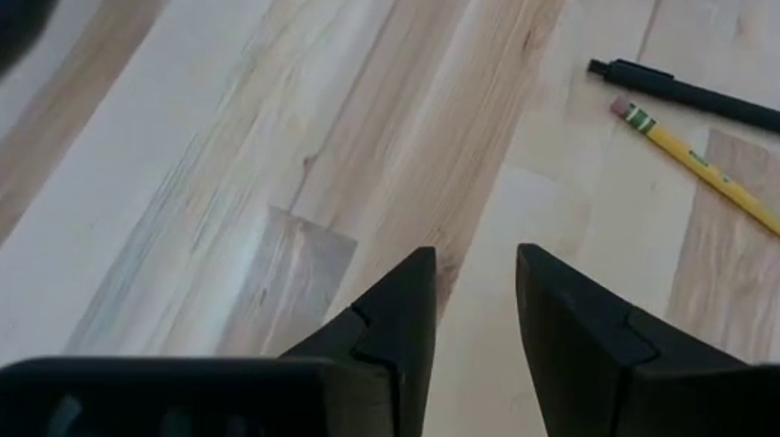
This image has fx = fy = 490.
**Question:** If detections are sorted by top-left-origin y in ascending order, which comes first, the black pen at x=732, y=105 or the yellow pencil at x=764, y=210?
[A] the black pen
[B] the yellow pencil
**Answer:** A

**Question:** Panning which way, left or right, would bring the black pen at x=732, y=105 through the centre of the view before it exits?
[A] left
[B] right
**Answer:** B

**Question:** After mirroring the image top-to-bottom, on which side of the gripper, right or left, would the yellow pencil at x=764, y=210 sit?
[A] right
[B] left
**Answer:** A

